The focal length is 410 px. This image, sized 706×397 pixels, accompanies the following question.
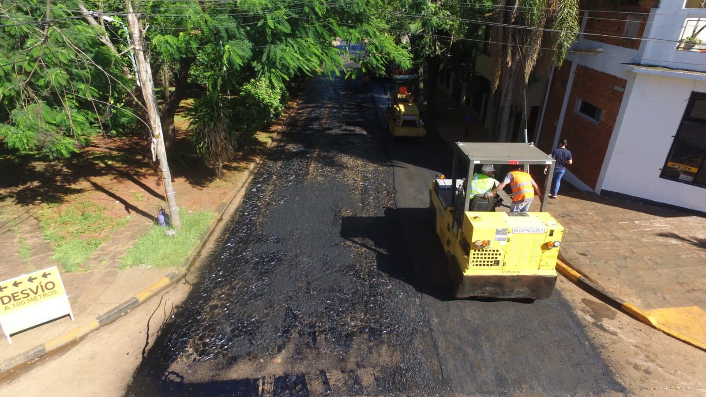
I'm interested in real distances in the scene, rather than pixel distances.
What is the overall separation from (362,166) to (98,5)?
8.39 meters

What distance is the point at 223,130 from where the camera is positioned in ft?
39.5

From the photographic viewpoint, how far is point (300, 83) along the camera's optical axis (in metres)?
29.5

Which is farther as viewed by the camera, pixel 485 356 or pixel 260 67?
pixel 260 67

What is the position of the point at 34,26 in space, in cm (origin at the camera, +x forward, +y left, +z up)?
(809, 625, 337)

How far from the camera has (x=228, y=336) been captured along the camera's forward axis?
618cm

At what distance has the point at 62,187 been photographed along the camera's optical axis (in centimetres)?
1157

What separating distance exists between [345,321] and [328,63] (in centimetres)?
688

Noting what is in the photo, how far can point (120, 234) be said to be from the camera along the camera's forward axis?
907cm

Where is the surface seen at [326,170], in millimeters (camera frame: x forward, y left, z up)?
(13180, 839, 896)

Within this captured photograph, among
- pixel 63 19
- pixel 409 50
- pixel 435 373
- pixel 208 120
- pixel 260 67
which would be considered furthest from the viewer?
pixel 409 50

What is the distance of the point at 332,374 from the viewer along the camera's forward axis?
546 centimetres

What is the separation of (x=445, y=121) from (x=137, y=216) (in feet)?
48.1

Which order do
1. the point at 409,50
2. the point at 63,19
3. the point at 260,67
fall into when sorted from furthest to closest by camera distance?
the point at 409,50 > the point at 260,67 > the point at 63,19

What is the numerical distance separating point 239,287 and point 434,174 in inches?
297

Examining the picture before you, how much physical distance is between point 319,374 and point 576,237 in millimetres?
6454

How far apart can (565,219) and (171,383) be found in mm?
8733

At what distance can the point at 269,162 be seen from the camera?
14.2m

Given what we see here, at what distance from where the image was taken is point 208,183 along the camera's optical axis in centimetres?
1202

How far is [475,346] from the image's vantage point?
19.4 feet

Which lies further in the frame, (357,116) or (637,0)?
(357,116)

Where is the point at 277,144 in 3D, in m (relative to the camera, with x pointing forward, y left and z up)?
(16.36, 3.00, 2.13)

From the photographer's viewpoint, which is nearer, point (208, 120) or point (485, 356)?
point (485, 356)
